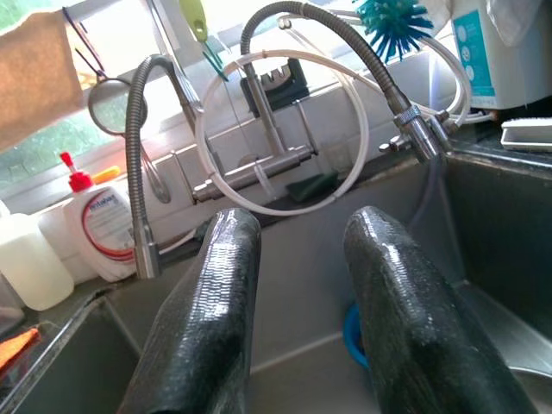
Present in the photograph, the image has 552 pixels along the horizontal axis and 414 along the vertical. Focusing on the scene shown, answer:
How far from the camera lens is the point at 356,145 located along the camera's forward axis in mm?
494

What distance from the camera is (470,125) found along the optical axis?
46.8 centimetres

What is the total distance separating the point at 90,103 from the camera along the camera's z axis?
1.555 ft

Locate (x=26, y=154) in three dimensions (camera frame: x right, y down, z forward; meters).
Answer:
(-0.423, -0.079, 0.568)

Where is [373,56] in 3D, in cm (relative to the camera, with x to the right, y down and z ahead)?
(8.7, -13.4, 31.3)

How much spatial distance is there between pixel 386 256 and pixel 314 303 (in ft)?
1.48

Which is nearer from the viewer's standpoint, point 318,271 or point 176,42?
point 176,42

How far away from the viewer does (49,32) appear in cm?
44.9

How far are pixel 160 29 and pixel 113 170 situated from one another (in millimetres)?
220

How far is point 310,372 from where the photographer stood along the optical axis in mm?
479

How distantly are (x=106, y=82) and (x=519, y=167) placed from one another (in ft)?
1.67

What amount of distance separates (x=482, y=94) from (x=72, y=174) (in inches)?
21.35

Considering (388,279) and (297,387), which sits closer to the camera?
(388,279)

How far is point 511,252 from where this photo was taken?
38.1 centimetres

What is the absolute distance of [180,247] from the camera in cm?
50.2

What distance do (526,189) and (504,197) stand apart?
34 millimetres

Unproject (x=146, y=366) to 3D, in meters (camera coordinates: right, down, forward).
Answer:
(-0.022, 0.028, 0.056)

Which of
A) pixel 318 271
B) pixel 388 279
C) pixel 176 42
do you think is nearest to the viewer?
pixel 388 279

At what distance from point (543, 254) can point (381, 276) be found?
0.36 metres

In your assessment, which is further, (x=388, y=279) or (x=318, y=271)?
(x=318, y=271)

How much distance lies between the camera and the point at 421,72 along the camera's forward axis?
48.1 cm

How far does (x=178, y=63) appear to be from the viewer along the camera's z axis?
1.420 ft

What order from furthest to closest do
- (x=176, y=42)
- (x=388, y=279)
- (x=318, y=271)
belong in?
(x=318, y=271) > (x=176, y=42) > (x=388, y=279)
